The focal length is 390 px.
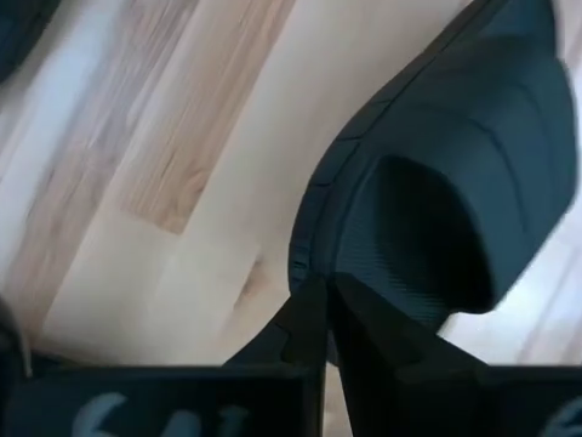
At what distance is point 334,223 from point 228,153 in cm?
12.2

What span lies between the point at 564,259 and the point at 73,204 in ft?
1.093

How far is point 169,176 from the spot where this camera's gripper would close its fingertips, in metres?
0.132

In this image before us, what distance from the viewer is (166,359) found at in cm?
22.0

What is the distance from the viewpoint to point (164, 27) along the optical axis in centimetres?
19.9

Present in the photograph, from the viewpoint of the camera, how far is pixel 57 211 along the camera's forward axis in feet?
0.644

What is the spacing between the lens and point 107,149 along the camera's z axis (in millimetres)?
199

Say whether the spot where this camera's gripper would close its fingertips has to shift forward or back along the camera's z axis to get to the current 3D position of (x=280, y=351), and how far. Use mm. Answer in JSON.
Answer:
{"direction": "back", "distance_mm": 47}

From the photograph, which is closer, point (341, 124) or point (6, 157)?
point (6, 157)

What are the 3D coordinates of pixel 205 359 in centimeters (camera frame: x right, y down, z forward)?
(-4.9, 8.2, 22.6)

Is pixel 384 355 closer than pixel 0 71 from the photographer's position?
Yes

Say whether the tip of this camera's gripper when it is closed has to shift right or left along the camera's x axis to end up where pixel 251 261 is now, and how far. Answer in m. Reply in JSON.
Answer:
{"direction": "left", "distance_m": 0.034}

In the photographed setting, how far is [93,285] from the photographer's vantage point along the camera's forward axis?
20.5cm

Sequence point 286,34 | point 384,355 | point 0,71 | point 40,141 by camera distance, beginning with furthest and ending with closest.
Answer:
point 286,34, point 40,141, point 0,71, point 384,355

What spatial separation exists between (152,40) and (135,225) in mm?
94

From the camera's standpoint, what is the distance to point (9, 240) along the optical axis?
19.2 cm

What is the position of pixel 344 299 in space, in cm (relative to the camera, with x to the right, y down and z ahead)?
(1.2, 1.7, 8.4)

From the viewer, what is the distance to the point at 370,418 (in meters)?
0.070

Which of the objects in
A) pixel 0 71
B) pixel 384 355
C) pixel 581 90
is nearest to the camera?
pixel 384 355

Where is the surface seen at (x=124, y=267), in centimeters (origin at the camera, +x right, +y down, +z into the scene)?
(-8.8, 2.6, 20.8)

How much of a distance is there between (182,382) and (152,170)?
0.188m

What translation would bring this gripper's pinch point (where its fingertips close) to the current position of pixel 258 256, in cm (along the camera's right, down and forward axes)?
(-3.0, 0.2, 11.8)

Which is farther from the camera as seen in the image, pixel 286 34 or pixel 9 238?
pixel 286 34

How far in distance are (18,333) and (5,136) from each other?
0.096m

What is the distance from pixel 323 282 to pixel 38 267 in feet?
0.556

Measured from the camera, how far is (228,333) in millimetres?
228

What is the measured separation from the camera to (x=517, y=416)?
3.5cm
